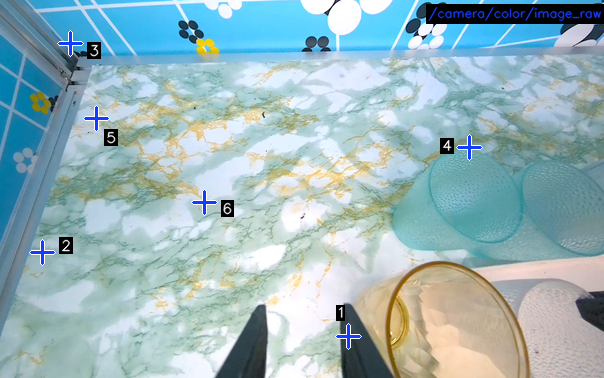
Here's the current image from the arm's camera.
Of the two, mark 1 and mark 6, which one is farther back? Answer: mark 6
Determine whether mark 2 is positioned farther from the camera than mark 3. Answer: no
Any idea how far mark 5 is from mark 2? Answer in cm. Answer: 17.5cm
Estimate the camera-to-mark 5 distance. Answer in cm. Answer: 34.4cm
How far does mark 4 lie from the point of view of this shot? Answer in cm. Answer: 35.7cm
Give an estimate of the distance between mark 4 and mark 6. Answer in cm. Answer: 38.3cm
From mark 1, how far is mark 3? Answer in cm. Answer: 56.5cm
